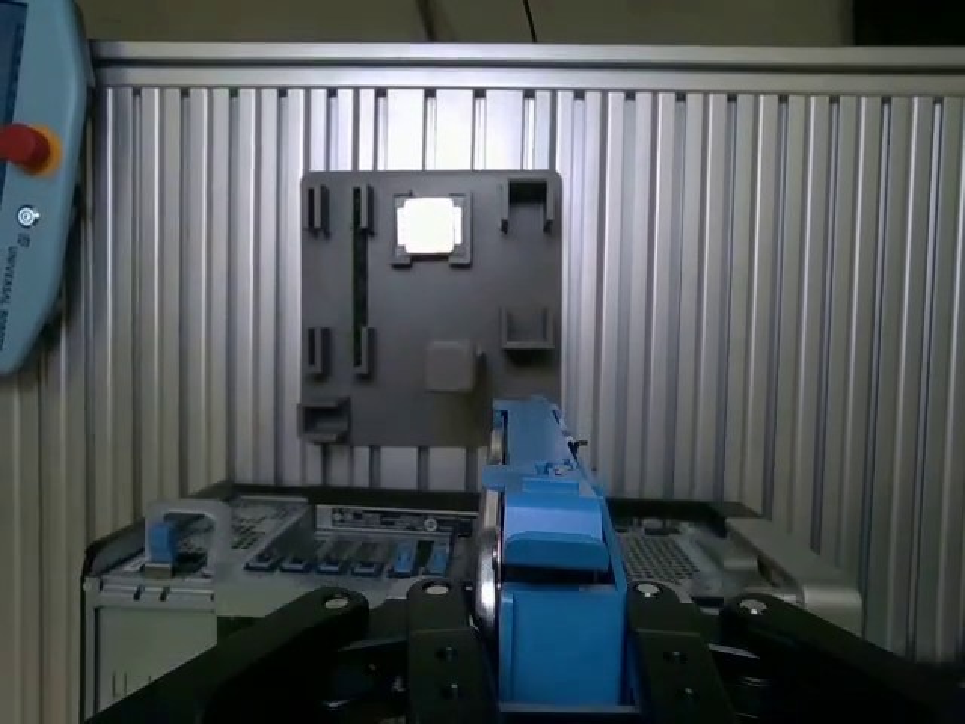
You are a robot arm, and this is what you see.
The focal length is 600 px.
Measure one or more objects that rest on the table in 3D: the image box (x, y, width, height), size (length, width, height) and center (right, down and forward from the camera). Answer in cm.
- dark gray plastic tray: [299, 172, 263, 274]; [21.0, 20.0, 14.1]; [-4.3, -4.0, 40.4] cm

